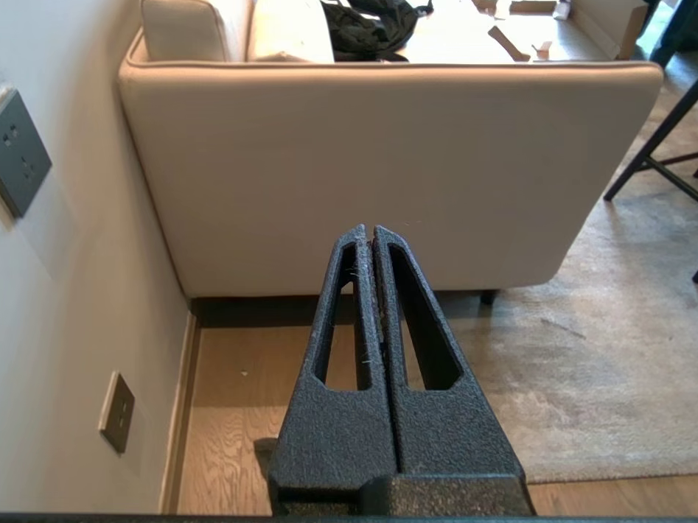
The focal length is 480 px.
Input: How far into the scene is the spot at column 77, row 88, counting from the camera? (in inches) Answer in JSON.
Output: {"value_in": 21.9}
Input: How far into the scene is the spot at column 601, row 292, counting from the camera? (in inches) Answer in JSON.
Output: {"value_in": 52.3}
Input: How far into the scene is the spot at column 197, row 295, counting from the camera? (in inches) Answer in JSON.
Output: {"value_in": 40.9}
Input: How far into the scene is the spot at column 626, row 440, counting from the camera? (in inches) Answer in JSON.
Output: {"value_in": 41.5}
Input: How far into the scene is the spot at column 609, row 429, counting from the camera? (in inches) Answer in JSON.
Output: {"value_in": 42.1}
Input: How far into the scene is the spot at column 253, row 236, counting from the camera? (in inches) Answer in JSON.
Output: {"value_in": 36.4}
